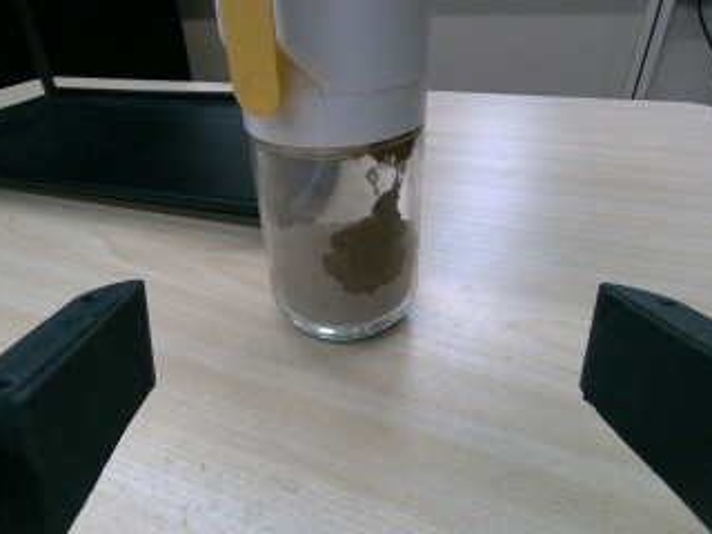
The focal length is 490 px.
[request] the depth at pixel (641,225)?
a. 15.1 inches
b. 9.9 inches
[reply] b
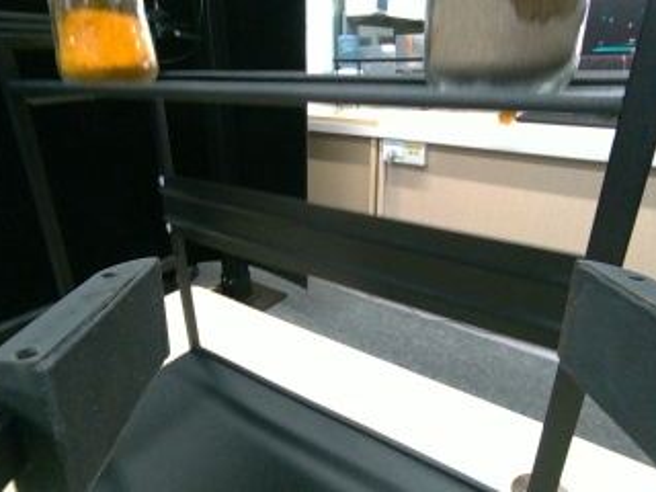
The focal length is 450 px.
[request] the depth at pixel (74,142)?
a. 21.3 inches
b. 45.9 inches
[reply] b
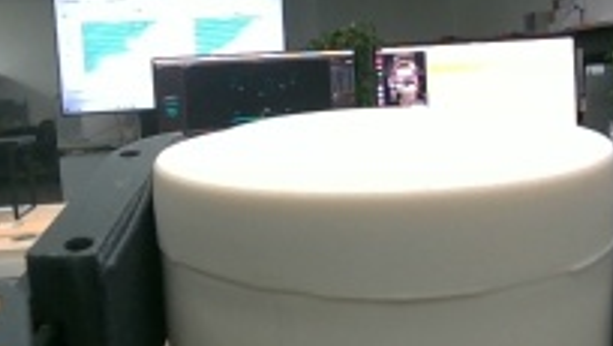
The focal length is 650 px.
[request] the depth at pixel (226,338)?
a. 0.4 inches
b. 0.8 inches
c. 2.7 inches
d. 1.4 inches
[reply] c
